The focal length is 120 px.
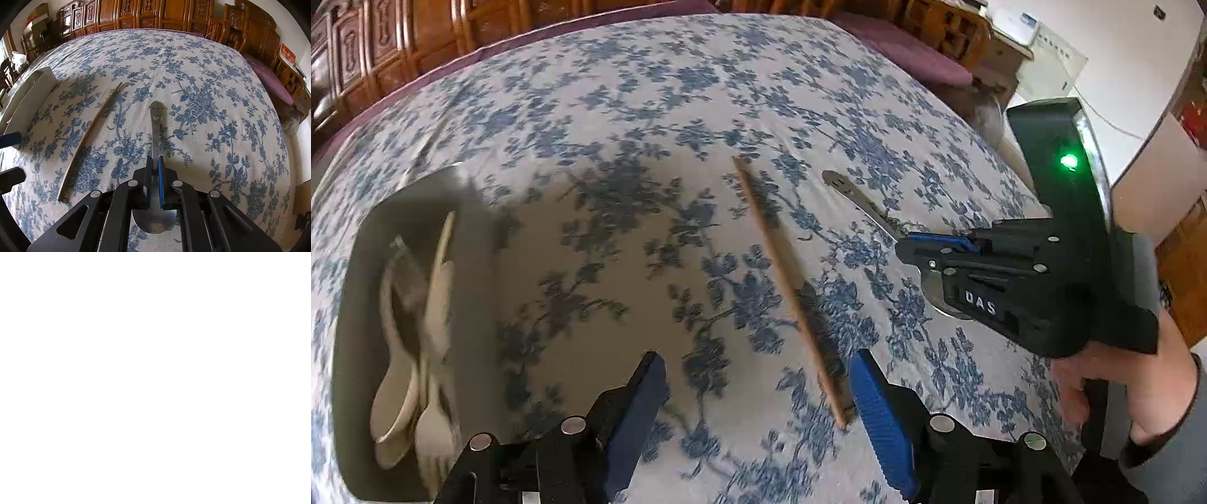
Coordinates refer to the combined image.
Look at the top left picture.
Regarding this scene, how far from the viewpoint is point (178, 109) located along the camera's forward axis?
167mm

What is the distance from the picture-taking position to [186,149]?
0.137 m

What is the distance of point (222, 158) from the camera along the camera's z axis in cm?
13.1

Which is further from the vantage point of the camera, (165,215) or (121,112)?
(121,112)

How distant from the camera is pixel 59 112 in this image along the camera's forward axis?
164 mm

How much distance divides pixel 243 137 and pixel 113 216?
7.45 inches

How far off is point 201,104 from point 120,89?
0.442ft

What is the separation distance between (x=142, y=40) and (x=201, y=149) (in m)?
0.395

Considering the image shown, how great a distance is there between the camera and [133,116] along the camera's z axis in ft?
0.522

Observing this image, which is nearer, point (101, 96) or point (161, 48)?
point (101, 96)

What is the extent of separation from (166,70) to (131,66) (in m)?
0.074

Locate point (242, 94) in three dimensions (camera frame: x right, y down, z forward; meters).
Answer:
(0.186, -0.078, 0.196)

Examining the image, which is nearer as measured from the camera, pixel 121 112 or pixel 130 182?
pixel 130 182

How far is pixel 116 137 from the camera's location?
143 millimetres

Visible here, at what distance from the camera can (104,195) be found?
2.68 inches

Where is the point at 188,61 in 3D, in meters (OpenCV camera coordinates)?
(0.079, -0.165, 0.243)

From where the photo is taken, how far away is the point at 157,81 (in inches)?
7.82
